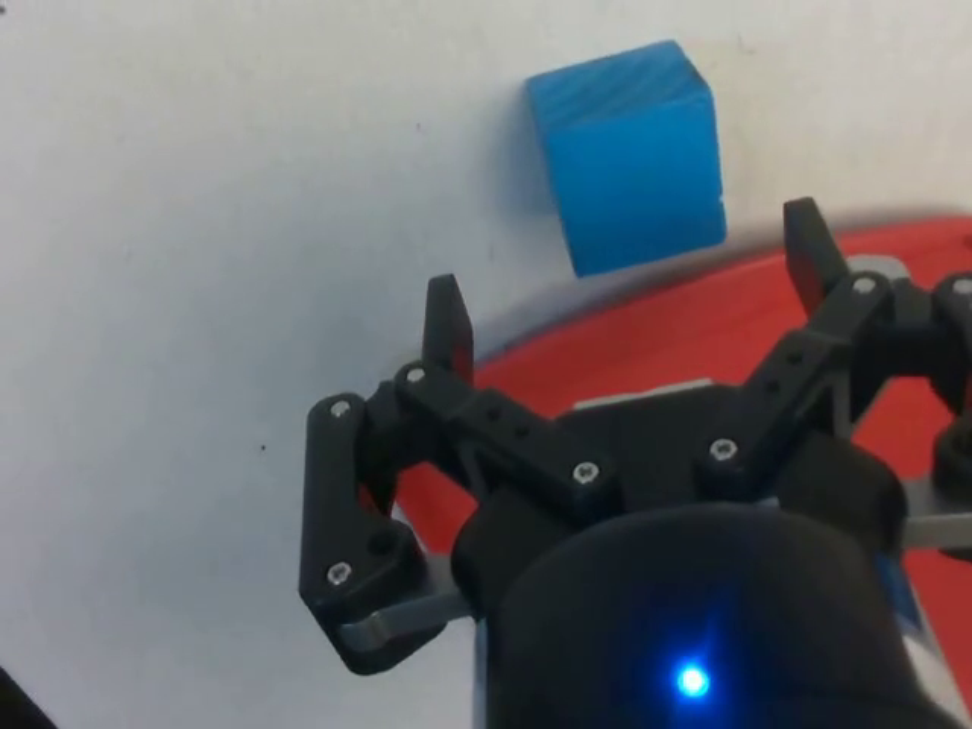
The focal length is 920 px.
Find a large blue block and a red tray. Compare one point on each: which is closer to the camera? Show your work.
Large blue block: at (626, 120), depth ≈ 26.1 cm
Red tray: at (662, 337), depth ≈ 35.6 cm
Compare the depths: 26.1 < 35.6
Closer to the camera: large blue block
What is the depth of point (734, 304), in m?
0.346
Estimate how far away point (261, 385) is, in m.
0.371
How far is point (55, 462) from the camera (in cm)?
38.9
